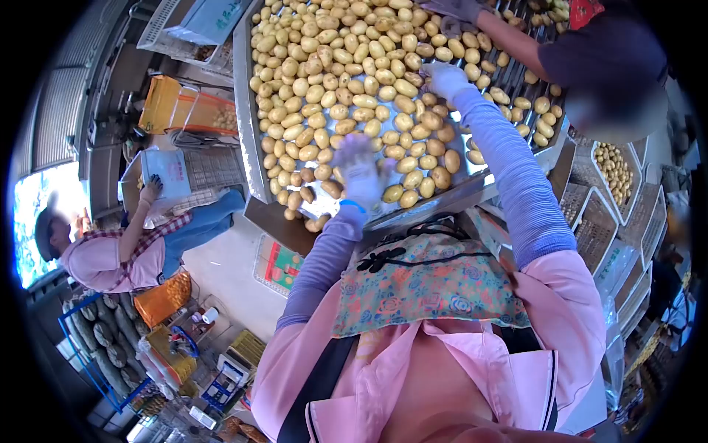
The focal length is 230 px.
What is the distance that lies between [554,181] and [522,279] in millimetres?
798

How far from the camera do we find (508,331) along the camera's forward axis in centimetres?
16.9

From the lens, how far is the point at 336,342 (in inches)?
8.74

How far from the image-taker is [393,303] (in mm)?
243

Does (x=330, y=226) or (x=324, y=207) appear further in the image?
(x=324, y=207)

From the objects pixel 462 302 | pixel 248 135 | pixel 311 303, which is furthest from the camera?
pixel 248 135

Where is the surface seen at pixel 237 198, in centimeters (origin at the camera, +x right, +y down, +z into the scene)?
(-95.4, -17.4, 155.5)

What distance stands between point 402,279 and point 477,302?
0.102 m

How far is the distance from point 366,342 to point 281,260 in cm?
93.1

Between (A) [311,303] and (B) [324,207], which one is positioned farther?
(B) [324,207]

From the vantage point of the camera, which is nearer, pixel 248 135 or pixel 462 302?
pixel 462 302

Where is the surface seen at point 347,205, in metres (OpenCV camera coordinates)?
(-0.028, -0.033, 0.457)

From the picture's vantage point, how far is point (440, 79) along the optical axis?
359 mm

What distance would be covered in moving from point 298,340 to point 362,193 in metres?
0.313

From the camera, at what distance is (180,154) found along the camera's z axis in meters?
0.899

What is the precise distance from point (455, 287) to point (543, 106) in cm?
53.7

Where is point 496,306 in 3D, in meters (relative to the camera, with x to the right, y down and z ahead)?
(0.146, 0.092, 0.202)

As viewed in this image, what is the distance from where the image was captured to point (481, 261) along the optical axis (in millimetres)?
268

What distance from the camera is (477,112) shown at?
0.316 metres

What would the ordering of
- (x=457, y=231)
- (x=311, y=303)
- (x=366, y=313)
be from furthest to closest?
(x=457, y=231)
(x=311, y=303)
(x=366, y=313)

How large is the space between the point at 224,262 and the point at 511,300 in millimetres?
2157

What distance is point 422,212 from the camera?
1.625 feet

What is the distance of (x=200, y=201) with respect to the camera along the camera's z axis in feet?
4.607
